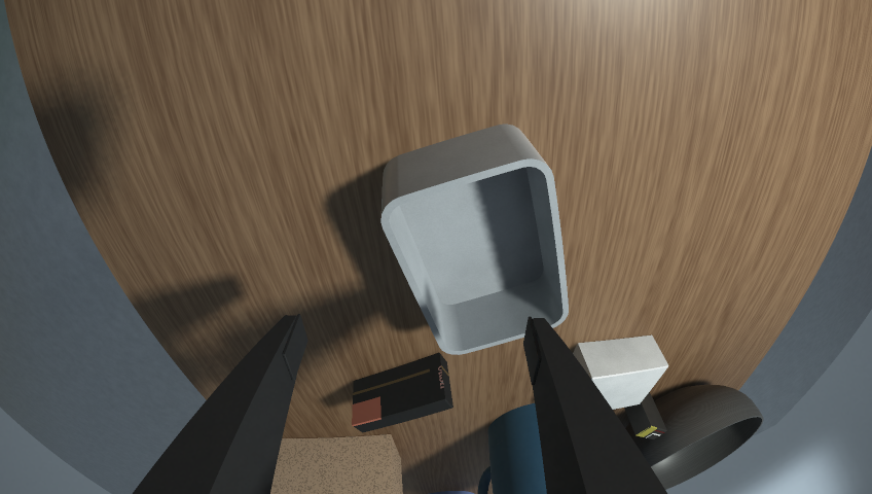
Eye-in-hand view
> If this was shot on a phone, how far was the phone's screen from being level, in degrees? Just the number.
37
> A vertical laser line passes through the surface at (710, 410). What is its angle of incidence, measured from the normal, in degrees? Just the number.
78
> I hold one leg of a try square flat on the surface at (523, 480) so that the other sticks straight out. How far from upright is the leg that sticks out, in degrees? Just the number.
87
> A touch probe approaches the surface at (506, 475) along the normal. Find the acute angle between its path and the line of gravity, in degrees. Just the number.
86
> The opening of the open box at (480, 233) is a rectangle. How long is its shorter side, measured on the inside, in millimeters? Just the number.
60
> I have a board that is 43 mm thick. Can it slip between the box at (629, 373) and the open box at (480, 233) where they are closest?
yep
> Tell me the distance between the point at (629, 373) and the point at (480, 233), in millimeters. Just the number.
153
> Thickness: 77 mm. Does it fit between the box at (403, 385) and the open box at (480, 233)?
nope
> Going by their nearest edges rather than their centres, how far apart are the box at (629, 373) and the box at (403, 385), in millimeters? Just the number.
92
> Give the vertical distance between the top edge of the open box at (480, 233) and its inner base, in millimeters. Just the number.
33
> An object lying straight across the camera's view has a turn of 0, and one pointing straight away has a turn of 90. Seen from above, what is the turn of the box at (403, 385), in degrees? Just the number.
25
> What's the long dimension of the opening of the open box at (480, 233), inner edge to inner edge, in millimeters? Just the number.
91
